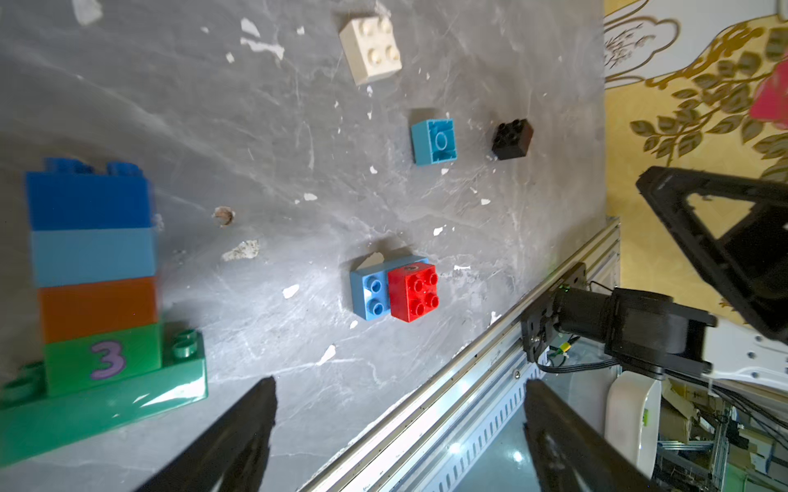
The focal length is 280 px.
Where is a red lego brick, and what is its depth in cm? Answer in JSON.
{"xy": [414, 299], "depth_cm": 19.3}
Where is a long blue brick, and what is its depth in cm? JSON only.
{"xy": [83, 255], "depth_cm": 10.4}
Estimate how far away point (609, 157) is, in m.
0.583
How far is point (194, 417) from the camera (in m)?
0.154
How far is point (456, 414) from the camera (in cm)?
29.2
